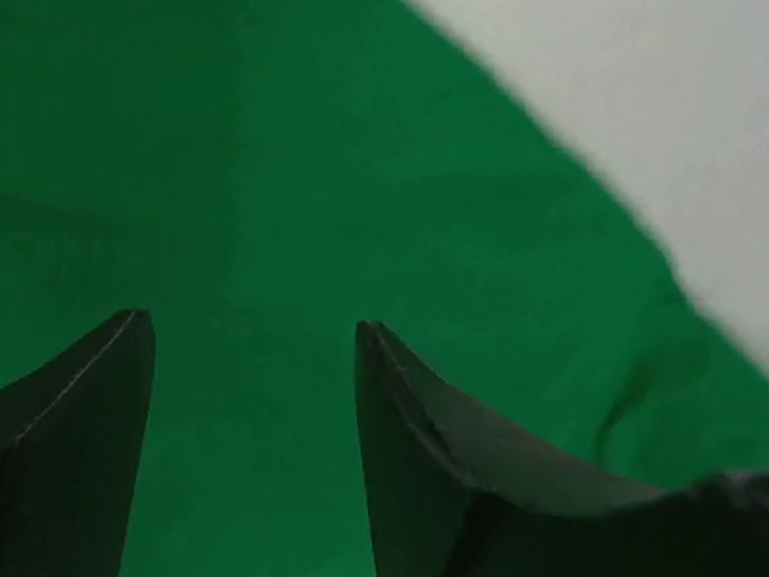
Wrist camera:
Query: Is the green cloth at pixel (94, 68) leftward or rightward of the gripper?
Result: left
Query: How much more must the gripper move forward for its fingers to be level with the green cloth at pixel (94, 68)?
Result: 107 millimeters
